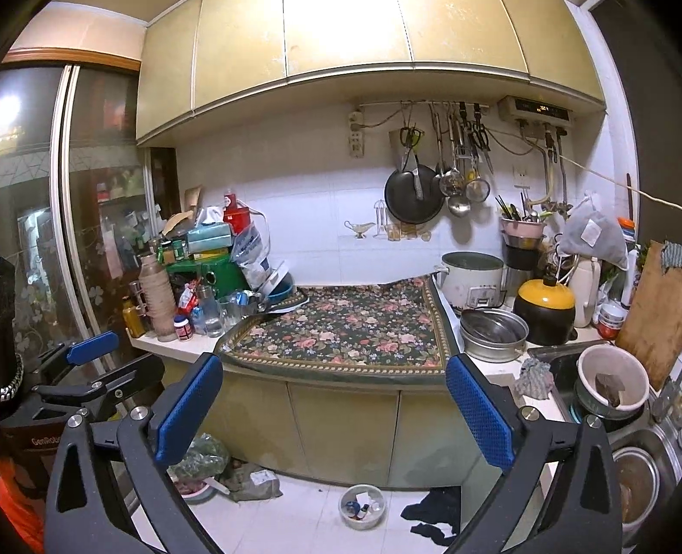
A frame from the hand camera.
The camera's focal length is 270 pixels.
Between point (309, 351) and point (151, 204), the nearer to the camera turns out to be point (309, 351).
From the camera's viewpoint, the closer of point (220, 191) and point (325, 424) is point (325, 424).
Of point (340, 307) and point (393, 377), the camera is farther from point (340, 307).
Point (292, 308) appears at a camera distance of 103.3 centimeters.
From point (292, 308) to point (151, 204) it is 86.4 centimeters.
